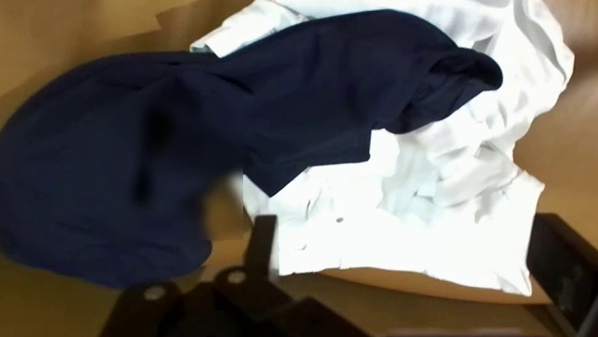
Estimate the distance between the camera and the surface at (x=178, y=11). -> 353 mm
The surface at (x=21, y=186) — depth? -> 336 mm
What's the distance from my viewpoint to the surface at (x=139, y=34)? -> 359 mm
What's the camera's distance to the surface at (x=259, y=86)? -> 316 mm
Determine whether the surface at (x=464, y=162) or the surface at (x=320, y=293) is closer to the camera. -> the surface at (x=464, y=162)
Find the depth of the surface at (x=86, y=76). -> 346 mm
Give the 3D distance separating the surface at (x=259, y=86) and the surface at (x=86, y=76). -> 131 mm
